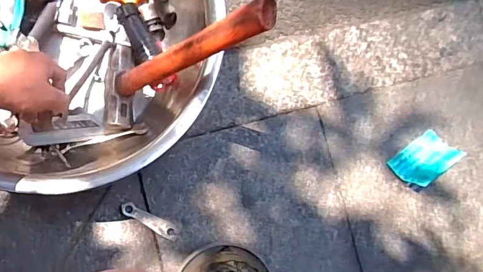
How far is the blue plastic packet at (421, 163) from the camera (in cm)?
67.5
